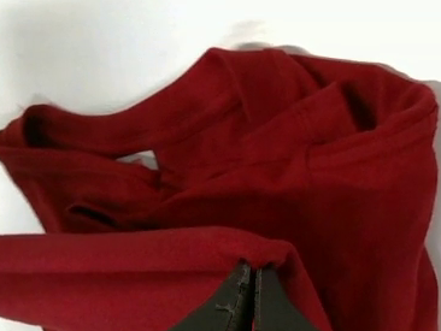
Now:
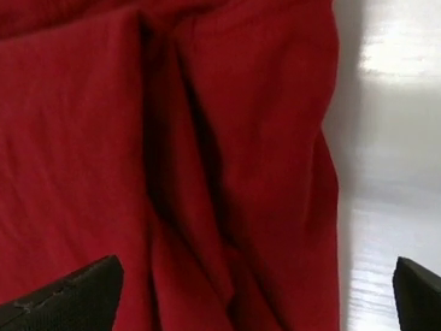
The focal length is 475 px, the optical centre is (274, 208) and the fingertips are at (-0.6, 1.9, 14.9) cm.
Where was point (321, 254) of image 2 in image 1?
out of view
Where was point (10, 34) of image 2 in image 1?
[140, 147]
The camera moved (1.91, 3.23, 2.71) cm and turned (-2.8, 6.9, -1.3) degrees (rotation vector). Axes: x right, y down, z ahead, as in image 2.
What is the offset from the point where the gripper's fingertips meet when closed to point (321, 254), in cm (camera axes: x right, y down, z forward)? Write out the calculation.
Match in image 1: out of view, so can't triangulate
Estimated depth ≈ 18.4 cm
Right of the camera = (x - centre x) × depth / focal length = (321 - 274) × 18.4 / 475 = 1.8 cm
Down from the camera = (y - centre y) × depth / focal length = (254 - 208) × 18.4 / 475 = 1.8 cm
Offset = (right, down, depth) - fingertips = (1.8, 1.8, 18.4) - (-0.6, 1.9, 14.9) = (2.4, -0.1, 3.5) cm
Between the fingers? no
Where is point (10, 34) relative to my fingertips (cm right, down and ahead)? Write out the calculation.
Match in image 1: (140, 147)
Lens distortion: small
With the camera's turn undone = (140, 147) rotated by (2.8, -6.9, 1.3) degrees = (76, 116)
Parallax in y = 116 - 34 = 82 px
Pixels from centre = 116 - 208 = -92 px
Depth = (focal length × move down - pixels from centre × move ahead) / parallax = (475 × 3.23 - (-92) × 2.71) / 82 = (1534.25 - (-249.32)) / 82 = 1783.57 / 82 = 21.8 cm
Right of the camera ≈ -12.4 cm
Down from the camera ≈ -8.1 cm
Offset = (right, down, depth) - fingertips = (-12.4, -8.1, 21.8) - (-0.6, 1.9, 14.9) = (-11.8, -10.0, 6.9) cm
Between the fingers? no
